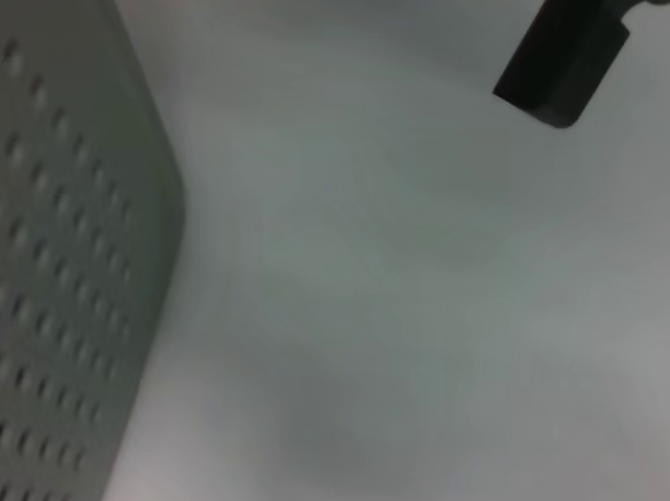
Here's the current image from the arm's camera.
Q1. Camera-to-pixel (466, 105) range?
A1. About 0.252 m

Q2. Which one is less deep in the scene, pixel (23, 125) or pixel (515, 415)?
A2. Pixel (23, 125)

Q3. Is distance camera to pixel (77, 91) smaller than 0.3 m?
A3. Yes

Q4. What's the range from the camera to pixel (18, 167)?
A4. About 0.137 m

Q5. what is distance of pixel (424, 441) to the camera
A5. About 0.222 m

